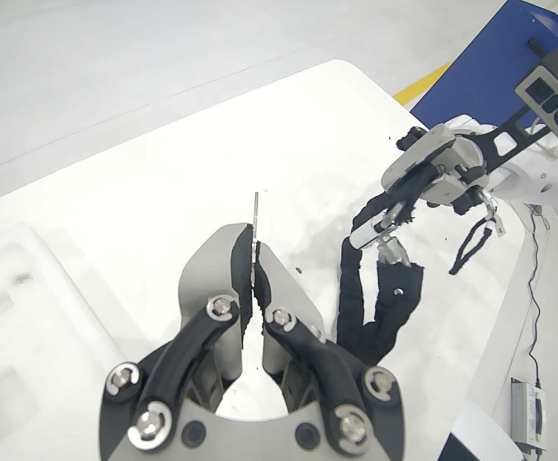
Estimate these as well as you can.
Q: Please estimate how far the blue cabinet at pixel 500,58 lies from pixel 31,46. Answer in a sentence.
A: The distance is about 197.4 centimetres.
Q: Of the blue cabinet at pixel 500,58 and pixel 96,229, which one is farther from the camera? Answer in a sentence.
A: The blue cabinet at pixel 500,58 is further away.
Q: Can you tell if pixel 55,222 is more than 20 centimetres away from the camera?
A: Yep
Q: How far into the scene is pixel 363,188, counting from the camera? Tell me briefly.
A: 49.4 centimetres.
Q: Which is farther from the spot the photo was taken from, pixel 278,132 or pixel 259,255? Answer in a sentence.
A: It would be pixel 278,132.
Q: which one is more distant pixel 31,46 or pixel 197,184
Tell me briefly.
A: Pixel 31,46, by depth.
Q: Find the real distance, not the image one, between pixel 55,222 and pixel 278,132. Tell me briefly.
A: Just about 37.1 centimetres.
